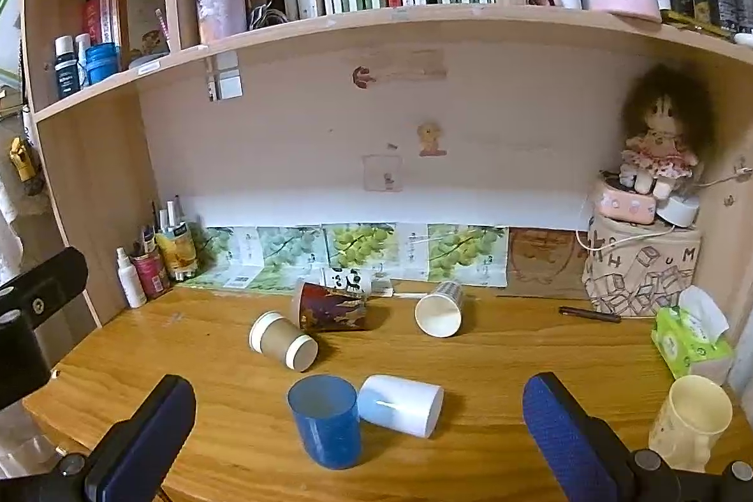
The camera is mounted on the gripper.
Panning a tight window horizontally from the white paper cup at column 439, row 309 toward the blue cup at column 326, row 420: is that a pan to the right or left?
left
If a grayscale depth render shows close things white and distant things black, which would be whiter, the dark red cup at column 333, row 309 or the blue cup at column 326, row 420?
the blue cup
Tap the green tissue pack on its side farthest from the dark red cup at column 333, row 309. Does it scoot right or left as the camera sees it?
left
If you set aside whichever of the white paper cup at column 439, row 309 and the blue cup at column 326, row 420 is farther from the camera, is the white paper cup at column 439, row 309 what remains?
no
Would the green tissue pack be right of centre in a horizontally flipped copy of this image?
no
